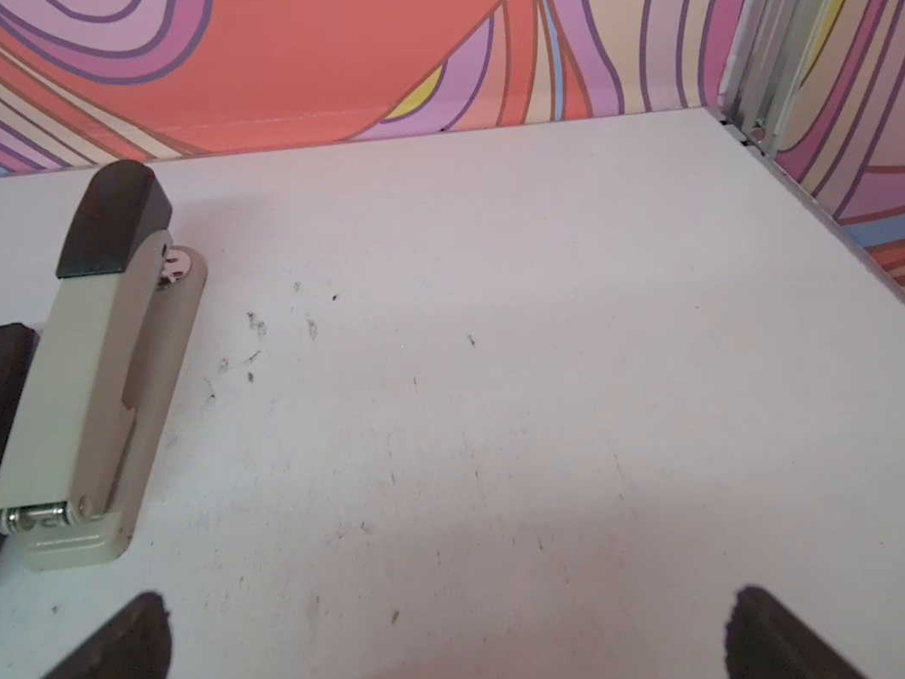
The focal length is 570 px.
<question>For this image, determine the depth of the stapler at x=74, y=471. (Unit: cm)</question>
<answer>17.9 centimetres</answer>
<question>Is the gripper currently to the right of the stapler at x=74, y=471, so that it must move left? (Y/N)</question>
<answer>Y</answer>
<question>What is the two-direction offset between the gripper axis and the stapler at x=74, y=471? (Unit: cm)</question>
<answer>left: 11.9 centimetres; down: 3.8 centimetres</answer>
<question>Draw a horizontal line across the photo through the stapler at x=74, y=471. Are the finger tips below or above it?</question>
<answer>below</answer>
